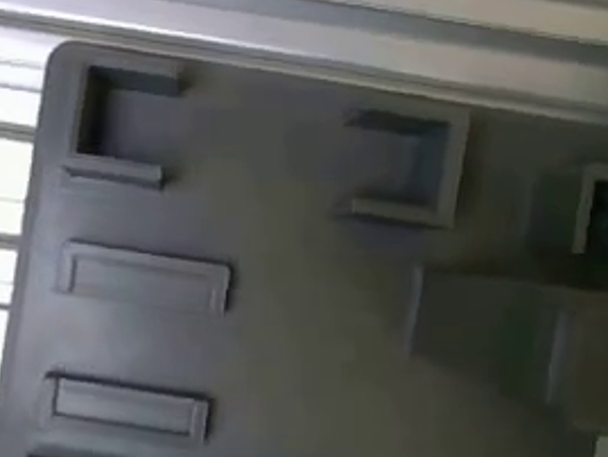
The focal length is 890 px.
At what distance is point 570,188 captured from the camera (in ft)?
1.006

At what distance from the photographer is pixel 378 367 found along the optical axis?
0.324 metres

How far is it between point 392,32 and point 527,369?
16.5cm

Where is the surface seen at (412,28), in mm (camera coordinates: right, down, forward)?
(38, -73, 336)

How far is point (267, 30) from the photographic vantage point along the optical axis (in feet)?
1.075

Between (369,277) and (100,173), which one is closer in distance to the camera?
(100,173)

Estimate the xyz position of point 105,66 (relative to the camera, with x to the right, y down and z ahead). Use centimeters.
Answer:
(-6.3, -5.1, 27.6)

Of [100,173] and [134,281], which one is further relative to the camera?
[134,281]

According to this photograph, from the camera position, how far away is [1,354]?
31.0 cm

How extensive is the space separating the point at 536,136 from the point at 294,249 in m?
0.096

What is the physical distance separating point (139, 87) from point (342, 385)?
0.127 m

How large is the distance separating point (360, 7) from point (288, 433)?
6.14 inches

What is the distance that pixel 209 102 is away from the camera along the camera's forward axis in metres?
0.317

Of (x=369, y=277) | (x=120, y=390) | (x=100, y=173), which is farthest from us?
(x=369, y=277)

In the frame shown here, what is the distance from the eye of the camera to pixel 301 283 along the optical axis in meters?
0.320

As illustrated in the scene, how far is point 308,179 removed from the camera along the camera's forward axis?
0.321 meters

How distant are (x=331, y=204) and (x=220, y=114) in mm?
51

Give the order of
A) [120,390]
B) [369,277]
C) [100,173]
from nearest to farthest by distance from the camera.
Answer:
[100,173] → [120,390] → [369,277]

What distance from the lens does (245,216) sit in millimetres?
317

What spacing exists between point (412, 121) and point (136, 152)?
95 millimetres

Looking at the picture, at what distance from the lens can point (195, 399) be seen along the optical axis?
30.6 centimetres

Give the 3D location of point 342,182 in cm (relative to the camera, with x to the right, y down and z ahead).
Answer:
(1.3, -1.6, 32.3)
